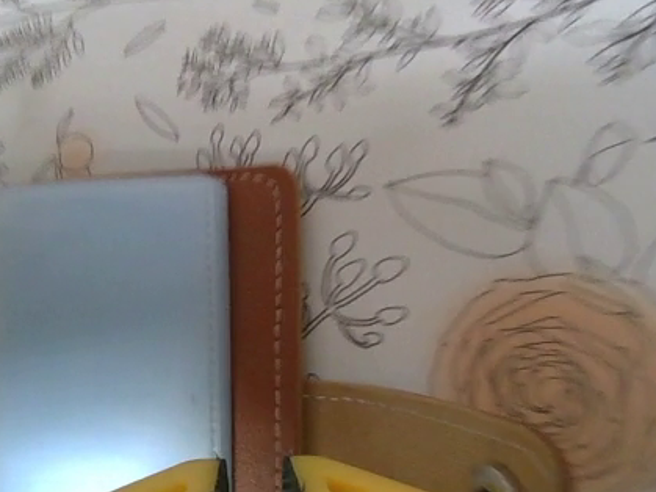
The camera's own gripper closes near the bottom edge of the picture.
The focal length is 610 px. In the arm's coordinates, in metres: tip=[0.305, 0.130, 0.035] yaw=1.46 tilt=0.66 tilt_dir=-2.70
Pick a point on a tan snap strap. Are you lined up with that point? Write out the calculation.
Tan snap strap: pixel (417, 426)
Going straight down, the gripper lands at: (289, 463)
Offset right in the image ≈ 0.022 m
Offset up in the image ≈ 0.005 m
Image right, in the arm's axes = (cos(yaw), sin(yaw)) = (cos(1.46), sin(1.46)) = (0.111, 0.994)
Image up, in the arm's axes = (-sin(yaw), cos(yaw)) = (-0.994, 0.111)
Move = offset right · image right + offset up · image up = 0.022 · (0.111, 0.994) + 0.005 · (-0.994, 0.111) = (-0.003, 0.022) m
Goal = tip + move = (0.305, 0.130) + (-0.003, 0.022) = (0.302, 0.152) m
Length of the move = √((-0.003)² + 0.022²) = 0.022 m
Lined up (within 0.02 m)? 0.022 ≥ 0.02, so no
